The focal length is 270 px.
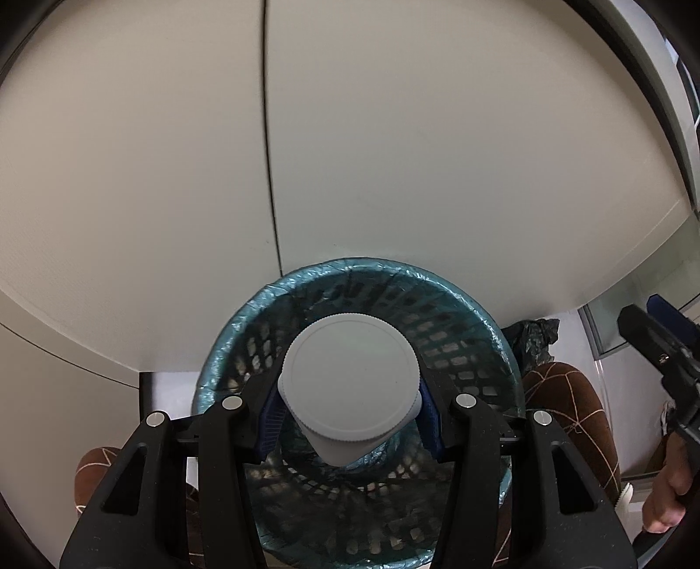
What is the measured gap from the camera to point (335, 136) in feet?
0.413

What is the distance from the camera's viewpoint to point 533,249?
26.3 centimetres

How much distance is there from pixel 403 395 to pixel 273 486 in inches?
8.93

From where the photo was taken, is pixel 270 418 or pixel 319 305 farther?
pixel 319 305

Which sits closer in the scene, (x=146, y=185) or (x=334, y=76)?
(x=334, y=76)

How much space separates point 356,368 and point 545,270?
39.1 centimetres

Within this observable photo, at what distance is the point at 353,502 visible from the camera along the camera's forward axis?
0.770 feet

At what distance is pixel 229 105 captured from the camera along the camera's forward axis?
96mm

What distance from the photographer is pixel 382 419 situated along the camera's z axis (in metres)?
0.071

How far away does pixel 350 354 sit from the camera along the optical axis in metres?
0.081

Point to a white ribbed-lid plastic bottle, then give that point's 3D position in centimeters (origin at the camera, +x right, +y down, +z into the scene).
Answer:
[350,384], at (0.1, 2.9, 7.7)

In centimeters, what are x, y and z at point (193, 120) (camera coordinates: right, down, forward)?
(-7.5, -8.2, 9.7)

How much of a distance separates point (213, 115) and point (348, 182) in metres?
0.090

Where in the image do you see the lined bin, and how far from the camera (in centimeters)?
(358, 494), 25.8 centimeters

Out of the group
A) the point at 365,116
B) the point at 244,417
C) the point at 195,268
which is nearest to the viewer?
the point at 244,417

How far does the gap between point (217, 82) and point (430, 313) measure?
0.260m

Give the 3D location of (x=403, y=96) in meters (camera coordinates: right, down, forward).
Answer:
(0.028, -0.095, 0.107)

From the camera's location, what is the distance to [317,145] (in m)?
0.129

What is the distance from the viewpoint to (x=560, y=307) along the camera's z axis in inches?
23.44
